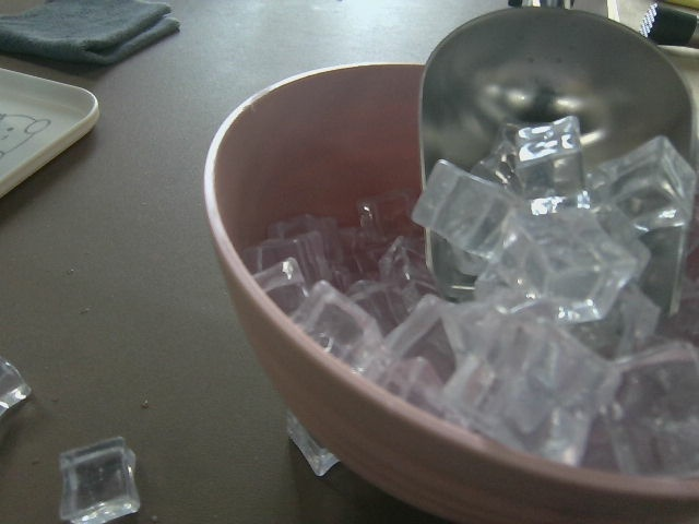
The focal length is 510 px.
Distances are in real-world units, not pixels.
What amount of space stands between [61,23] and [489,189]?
1.433ft

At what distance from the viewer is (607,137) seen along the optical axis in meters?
0.203

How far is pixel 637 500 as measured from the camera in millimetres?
92

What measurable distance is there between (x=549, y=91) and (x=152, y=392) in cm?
21.0

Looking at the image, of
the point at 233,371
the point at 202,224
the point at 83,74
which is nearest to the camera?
the point at 233,371

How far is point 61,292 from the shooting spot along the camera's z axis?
0.253 meters

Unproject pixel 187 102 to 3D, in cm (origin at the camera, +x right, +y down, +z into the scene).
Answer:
(-12.1, -12.2, 37.9)

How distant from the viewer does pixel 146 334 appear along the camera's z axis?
0.239m

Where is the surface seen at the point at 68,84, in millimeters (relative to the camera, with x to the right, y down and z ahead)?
(-202, -129, 362)

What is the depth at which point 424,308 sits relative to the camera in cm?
13.9

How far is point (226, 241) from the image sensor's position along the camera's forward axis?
12.5 cm

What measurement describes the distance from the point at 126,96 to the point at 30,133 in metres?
0.073

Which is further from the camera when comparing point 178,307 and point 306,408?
point 178,307

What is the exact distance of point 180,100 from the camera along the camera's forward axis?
0.380 m

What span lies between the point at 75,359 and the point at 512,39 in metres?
0.233

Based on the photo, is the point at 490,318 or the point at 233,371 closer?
the point at 490,318

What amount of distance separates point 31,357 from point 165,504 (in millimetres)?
97

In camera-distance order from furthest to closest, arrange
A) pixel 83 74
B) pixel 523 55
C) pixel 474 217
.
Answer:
pixel 83 74, pixel 523 55, pixel 474 217

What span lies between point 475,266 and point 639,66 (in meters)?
0.108

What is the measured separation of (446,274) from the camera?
17.5 centimetres

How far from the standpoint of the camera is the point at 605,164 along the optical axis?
0.592 feet

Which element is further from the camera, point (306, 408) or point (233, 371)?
point (233, 371)

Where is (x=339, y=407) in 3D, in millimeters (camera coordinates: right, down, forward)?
(-2, 31, 110)
